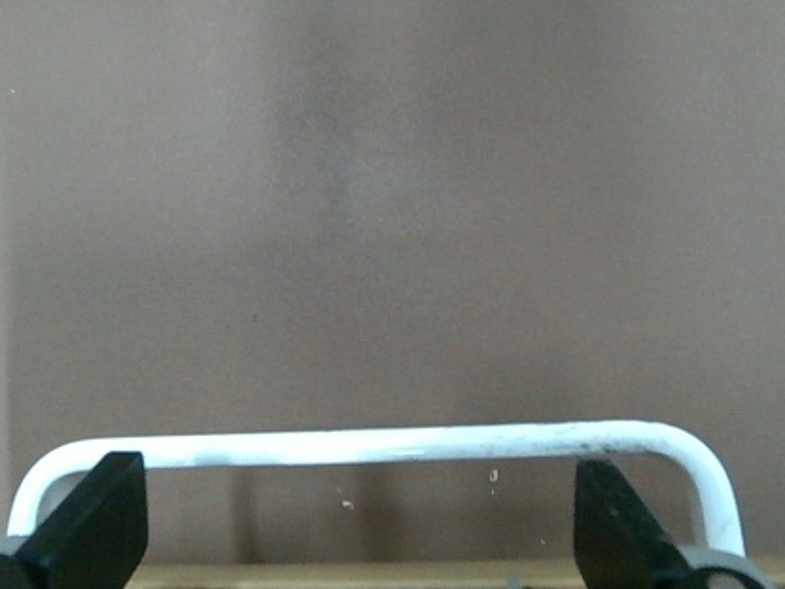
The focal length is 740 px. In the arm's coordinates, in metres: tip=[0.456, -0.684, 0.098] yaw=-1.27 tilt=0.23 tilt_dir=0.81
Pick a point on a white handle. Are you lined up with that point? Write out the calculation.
White handle: at (600, 436)
Spot straight below the gripper: (413, 416)
Error right in the picture ≈ 0.057 m
Error up in the picture ≈ 0.006 m (measured parallel to the ground, though from here the point appears below the landing spot)
Picture right, in the arm's axes = (cos(yaw), sin(yaw)) = (cos(-1.27), sin(-1.27)) = (0.296, -0.955)
Picture up, in the arm's axes = (-sin(yaw), cos(yaw)) = (0.955, 0.296)
Move = error right * picture right + error up * picture up = 0.057 * (0.296, -0.955) + 0.006 * (0.955, 0.296) = (0.023, -0.053) m
Target = tip + move = (0.456, -0.684) + (0.023, -0.053) = (0.479, -0.737) m
Length of the move = sqrt(0.023^2 + (-0.053)^2) = 0.058 m
Lined up (within 0.02 m)? 0.058 >= 0.02, so no
